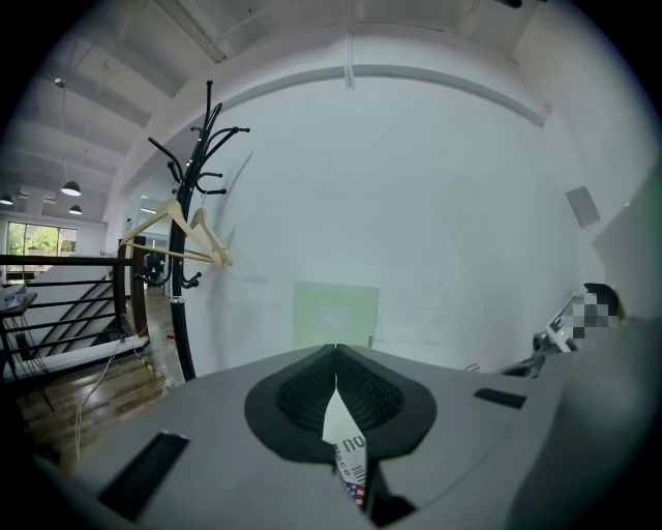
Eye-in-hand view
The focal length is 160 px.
Seen from the camera, of the surface at x=328, y=385 and the surface at x=332, y=289 the further one is the surface at x=332, y=289.
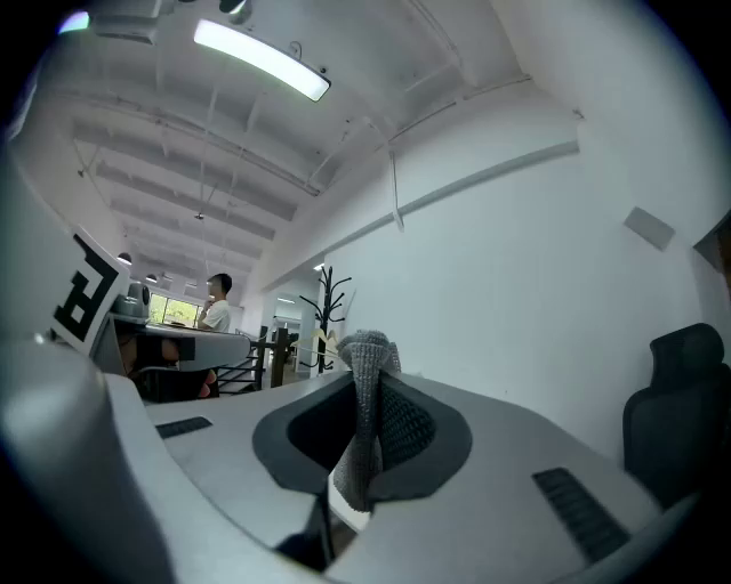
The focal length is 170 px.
Seen from the camera, of the surface at x=312, y=185 and the surface at x=384, y=168 the further one is the surface at x=312, y=185.
